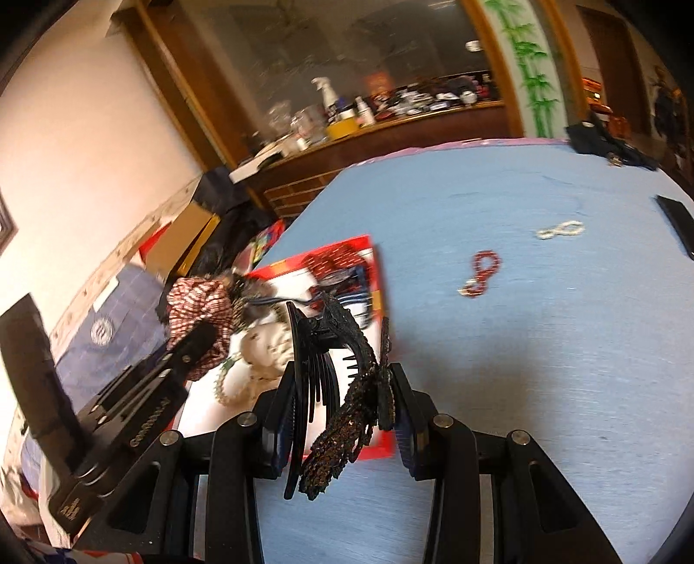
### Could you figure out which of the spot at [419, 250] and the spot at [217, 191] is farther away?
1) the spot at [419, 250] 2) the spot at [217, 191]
2

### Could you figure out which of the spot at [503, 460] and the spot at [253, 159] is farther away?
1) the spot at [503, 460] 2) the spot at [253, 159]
2

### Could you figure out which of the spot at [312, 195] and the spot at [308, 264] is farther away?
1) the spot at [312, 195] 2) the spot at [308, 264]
1

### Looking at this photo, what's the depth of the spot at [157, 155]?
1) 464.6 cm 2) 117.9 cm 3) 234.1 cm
2

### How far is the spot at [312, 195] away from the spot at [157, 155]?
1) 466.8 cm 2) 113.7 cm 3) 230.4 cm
2

